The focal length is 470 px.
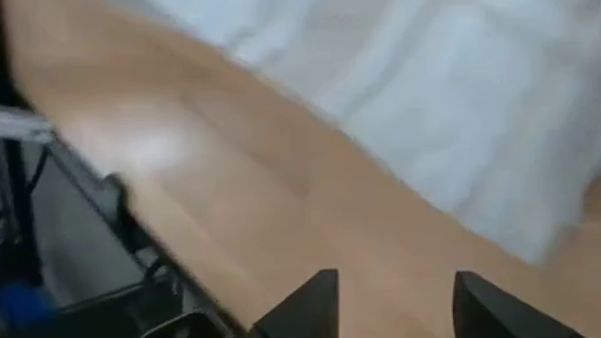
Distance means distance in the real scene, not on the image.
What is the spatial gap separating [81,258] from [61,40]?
10.890ft

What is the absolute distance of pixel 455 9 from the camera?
0.14 metres

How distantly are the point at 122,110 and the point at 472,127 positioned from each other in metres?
0.27

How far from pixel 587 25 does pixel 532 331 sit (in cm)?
8.2

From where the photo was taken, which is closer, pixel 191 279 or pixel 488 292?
pixel 488 292

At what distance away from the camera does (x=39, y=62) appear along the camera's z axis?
0.47 meters

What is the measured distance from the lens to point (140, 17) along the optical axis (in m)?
0.30

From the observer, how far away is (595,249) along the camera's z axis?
0.12 metres

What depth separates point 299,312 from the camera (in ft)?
0.26

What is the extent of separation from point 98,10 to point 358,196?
0.25 metres

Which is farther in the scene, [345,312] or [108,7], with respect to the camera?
[108,7]

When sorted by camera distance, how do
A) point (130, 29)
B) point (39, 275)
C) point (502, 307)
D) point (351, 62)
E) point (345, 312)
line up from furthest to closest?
1. point (39, 275)
2. point (130, 29)
3. point (345, 312)
4. point (351, 62)
5. point (502, 307)

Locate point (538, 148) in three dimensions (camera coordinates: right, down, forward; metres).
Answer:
(0.067, -0.006, 0.124)

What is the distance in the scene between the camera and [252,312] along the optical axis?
0.27m

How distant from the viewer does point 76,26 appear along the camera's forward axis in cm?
37.9

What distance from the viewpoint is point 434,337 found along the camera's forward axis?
0.17m

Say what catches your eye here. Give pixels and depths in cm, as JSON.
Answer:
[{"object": "towel", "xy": [498, 75], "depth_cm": 13.0}]

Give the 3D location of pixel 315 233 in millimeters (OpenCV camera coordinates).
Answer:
(7, 30, 211)
